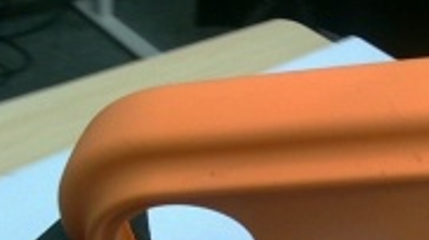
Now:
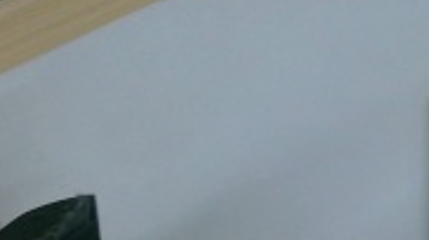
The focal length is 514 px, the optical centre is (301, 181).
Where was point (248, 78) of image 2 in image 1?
out of view
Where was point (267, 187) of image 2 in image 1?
out of view
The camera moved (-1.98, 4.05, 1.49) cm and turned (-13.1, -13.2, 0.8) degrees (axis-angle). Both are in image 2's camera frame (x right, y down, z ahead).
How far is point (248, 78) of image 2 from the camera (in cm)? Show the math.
In image 1: out of view, so can't triangulate
Estimated depth ~ 30.3 cm
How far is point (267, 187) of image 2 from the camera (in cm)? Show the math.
In image 1: out of view, so can't triangulate
Estimated depth ~ 26.2 cm
